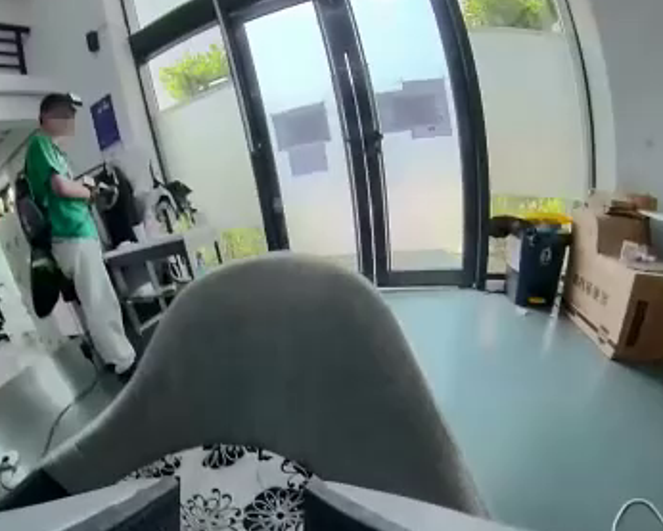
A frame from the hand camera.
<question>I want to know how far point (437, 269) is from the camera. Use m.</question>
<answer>2.36 m</answer>
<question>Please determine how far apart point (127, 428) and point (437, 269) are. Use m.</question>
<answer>2.37 m</answer>
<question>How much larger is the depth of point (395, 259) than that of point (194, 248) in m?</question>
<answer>0.89 m</answer>
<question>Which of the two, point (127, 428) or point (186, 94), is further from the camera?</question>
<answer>point (186, 94)</answer>
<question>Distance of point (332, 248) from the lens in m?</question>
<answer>2.48 m</answer>
